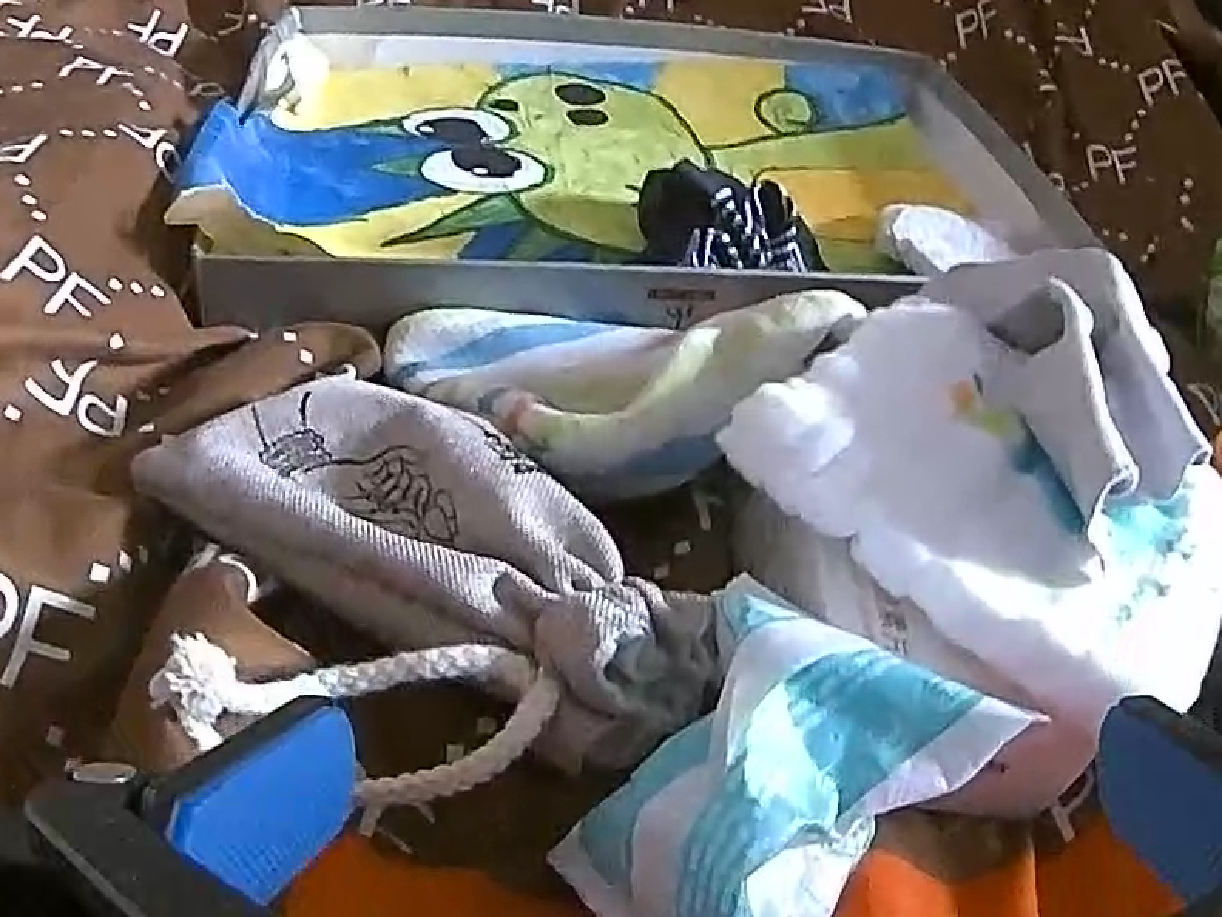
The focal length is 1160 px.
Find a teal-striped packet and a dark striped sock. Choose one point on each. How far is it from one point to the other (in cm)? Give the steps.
Teal-striped packet: pixel (792, 771), depth ≈ 19.3 cm
Dark striped sock: pixel (730, 221), depth ≈ 42.7 cm
Difference in the image plane ≈ 13.6 cm
Depth difference = 42.7 - 19.3 = 23.4 cm
Straight-line distance = √(difference in the image plane² + depth difference²) = √(13.6² + 23.4²) = 27.1 cm
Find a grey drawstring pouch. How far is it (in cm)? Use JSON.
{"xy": [391, 508], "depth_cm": 26.3}
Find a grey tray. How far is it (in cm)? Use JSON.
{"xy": [468, 291], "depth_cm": 38.8}
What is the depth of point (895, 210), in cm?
50.0
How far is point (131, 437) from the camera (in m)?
0.28
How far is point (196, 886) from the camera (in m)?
0.07
